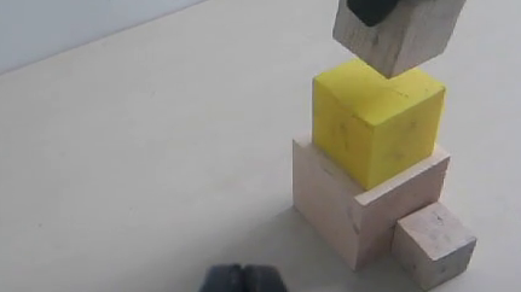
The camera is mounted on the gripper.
Width-wise, the tiny wood cube @ (433, 245) comes in at 2.0 inches.
